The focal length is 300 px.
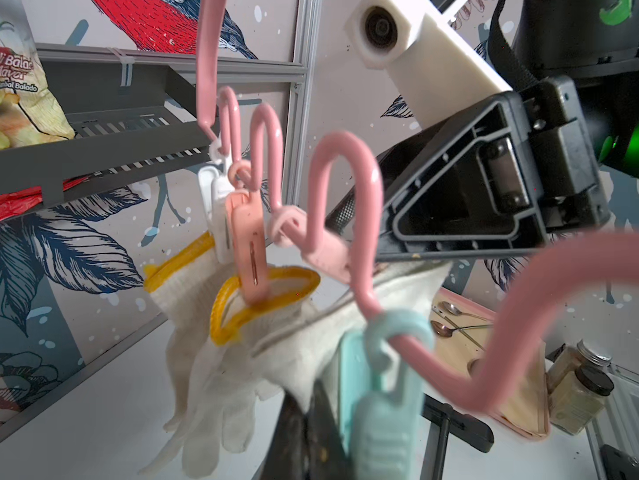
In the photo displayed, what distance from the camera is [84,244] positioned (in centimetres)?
43.8

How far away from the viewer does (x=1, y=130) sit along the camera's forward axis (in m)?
0.205

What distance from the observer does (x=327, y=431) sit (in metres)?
0.075

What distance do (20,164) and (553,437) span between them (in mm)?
753

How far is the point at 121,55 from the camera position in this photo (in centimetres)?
33.2

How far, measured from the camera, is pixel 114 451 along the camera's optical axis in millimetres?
383

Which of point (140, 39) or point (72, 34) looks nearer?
point (72, 34)

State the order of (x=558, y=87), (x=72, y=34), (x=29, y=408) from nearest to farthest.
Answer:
1. (x=558, y=87)
2. (x=72, y=34)
3. (x=29, y=408)

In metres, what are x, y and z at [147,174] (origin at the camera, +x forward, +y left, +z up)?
(0.313, 0.190, 0.068)

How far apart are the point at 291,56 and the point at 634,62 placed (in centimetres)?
67.0

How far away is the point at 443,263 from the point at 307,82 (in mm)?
705

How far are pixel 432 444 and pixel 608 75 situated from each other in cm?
47.6

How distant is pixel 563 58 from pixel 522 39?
2.8 cm

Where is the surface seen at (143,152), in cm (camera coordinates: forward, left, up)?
(28.3, 17.7, 8.3)

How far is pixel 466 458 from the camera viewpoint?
46.5 centimetres

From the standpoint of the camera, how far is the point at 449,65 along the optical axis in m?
0.141

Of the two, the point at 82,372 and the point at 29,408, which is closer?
the point at 29,408

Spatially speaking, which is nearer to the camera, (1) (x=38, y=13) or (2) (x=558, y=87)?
(2) (x=558, y=87)

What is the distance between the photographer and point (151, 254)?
55.4 centimetres

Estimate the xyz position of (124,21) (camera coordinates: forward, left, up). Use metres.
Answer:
(0.375, 0.266, 0.279)

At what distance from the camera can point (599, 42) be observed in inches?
6.15

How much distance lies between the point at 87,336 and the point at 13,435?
13.8cm

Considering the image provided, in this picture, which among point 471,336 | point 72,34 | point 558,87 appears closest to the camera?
point 558,87
